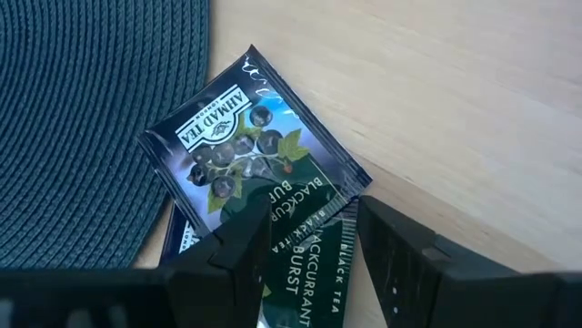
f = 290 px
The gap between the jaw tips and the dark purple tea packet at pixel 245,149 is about 3.8 centimetres.
